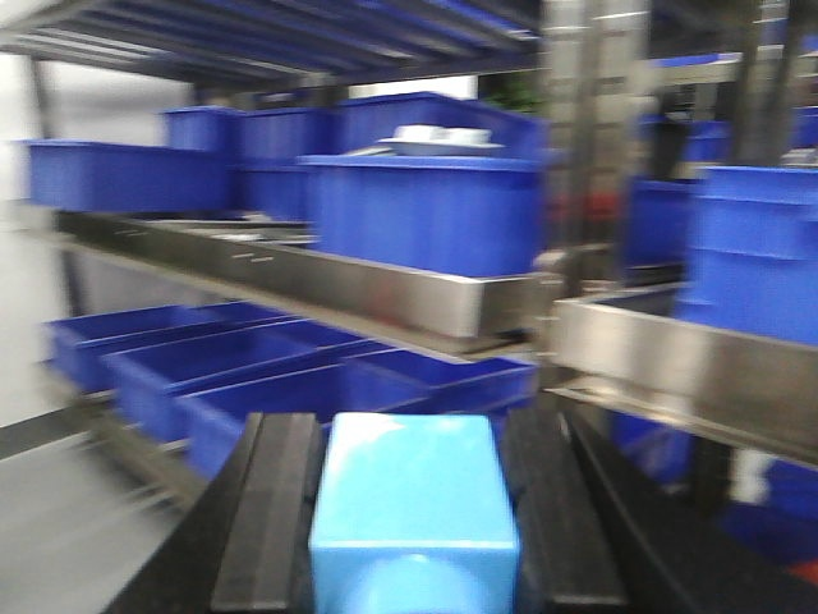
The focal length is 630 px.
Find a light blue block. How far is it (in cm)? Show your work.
Position in the image: (413, 536)
Edges: (316, 513), (511, 513)
Apparent size = 511 − 316 = 195 px
Actual size ≈ 2.8 cm
Distance = focal length × actual size / apparent size = 630 × 2.8 / 195 = 9.0 cm
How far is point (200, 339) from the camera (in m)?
1.844
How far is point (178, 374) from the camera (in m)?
1.745
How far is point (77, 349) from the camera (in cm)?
192.8
